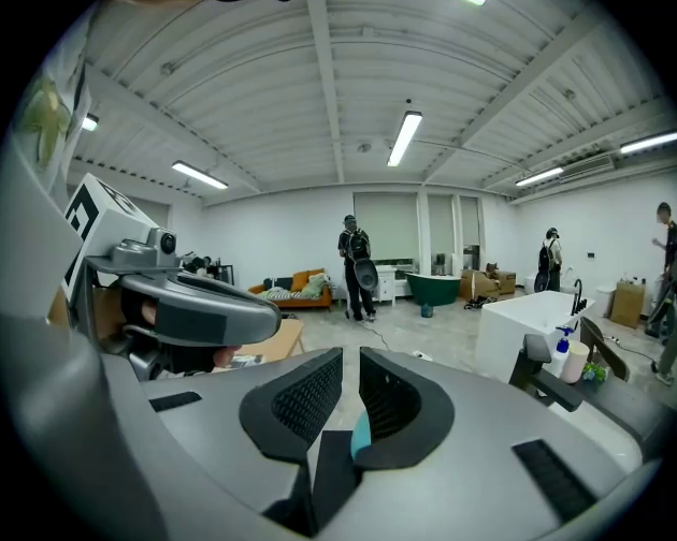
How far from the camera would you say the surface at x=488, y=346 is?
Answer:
I'd estimate 103.7 centimeters.
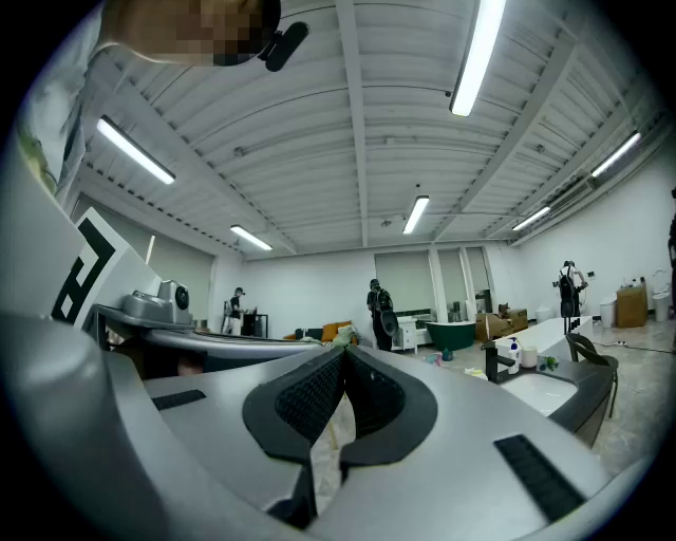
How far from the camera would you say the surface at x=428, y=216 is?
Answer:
I'd estimate 292.2 centimeters.
